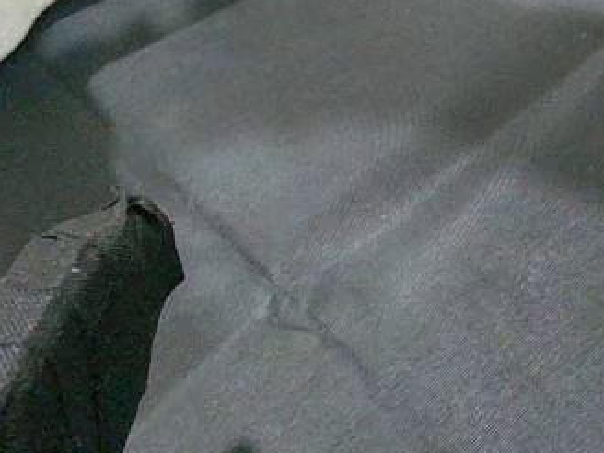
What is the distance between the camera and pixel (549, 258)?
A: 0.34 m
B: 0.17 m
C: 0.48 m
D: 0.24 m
B
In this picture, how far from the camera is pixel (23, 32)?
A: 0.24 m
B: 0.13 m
A
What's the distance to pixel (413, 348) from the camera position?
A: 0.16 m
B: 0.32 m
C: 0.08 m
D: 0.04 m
A
